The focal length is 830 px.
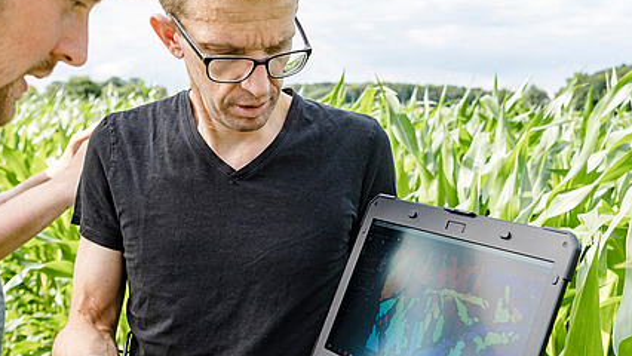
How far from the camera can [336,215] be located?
1401 mm

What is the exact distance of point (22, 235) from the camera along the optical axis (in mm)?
1508

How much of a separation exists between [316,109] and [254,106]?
17 cm

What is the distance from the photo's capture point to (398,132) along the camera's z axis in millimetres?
2053

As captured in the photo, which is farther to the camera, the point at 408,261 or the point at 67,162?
the point at 67,162

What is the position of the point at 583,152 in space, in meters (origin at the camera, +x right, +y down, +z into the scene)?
(0.61, -0.06, 1.87)

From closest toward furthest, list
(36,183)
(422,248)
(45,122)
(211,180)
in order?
(422,248)
(211,180)
(36,183)
(45,122)

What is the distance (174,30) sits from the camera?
138cm

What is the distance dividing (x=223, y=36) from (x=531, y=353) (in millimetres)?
693

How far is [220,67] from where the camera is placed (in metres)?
1.34

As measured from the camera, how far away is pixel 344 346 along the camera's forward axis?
4.09 feet

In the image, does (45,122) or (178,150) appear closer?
(178,150)

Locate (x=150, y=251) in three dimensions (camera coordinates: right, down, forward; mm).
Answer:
(-273, 122, 1415)

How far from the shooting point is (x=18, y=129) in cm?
559

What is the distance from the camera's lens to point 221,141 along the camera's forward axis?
1.46 metres

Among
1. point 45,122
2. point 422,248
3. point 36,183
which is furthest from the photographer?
point 45,122

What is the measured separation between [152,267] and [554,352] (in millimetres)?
685

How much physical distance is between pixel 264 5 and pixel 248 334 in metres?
0.53

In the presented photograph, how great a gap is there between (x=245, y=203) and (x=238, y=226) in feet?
0.13

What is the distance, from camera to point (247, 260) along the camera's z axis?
1.39m

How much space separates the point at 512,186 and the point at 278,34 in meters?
0.68

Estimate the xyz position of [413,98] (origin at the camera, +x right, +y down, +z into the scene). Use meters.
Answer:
(0.43, -0.35, 3.66)
